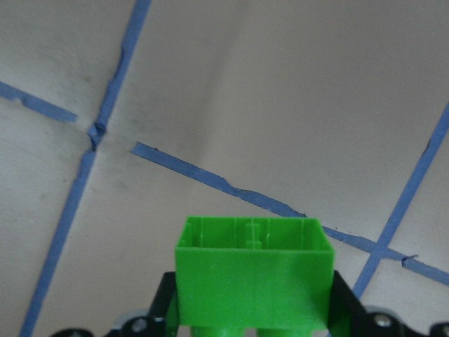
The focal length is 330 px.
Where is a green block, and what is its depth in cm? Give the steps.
Pixel: (257, 273)
Opposite edges: (176, 276), (332, 276)
Size in pixels = 332 - 176 = 156 px
Actual size ≈ 6.3 cm
Distance = focal length · actual size / size in pixels = 330 · 6.3 / 156 = 13.3 cm
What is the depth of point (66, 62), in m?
0.236
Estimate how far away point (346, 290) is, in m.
0.131
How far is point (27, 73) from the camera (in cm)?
23.8
